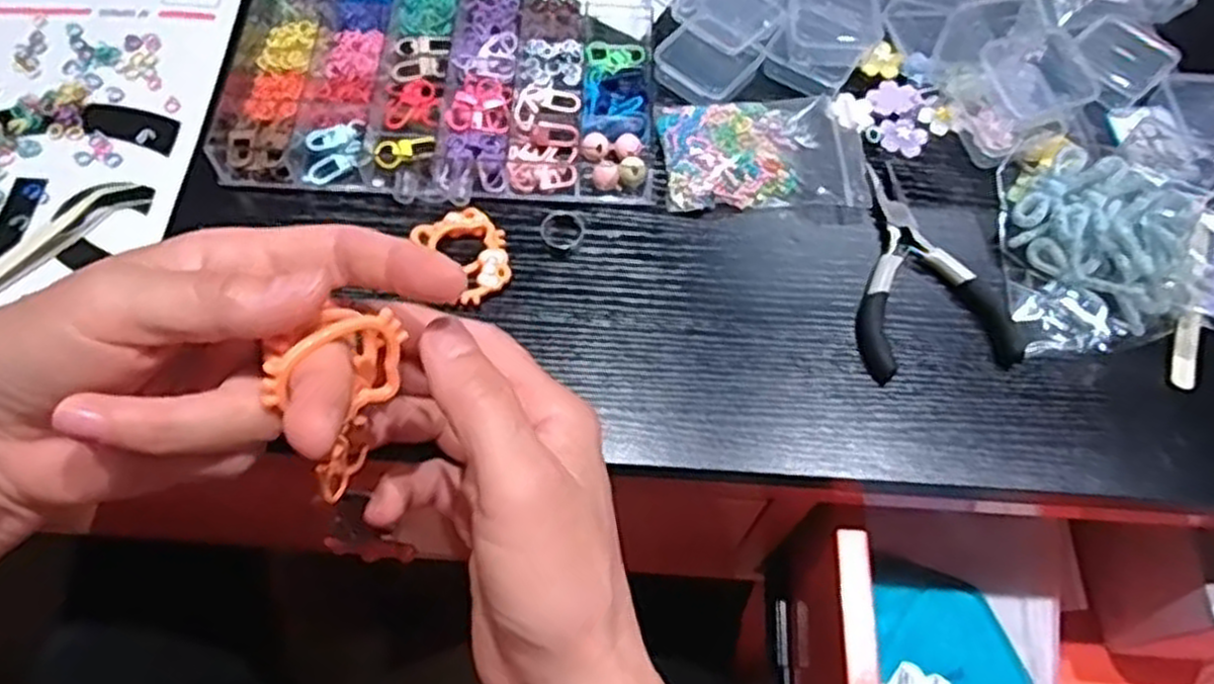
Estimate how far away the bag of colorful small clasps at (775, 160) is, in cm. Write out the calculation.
Opposite edges: (664, 165), (863, 151)
Physical size across the view ~ 9.9 cm
Apparent size = sqrt((863 - 664)**2 + (165 - 151)**2) = 199 px
Focal length ~ 810 px
Depth = focal length * physical size / apparent size = 810 * 9.9 / 199 = 40.3 cm
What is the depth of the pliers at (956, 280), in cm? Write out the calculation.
Opposite edges: (888, 164), (888, 381)
Physical size across the view ~ 10.1 cm
Apparent size = 381 - 164 = 217 px
Depth = focal length * physical size / apparent size = 810 * 10.1 / 217 = 37.7 cm
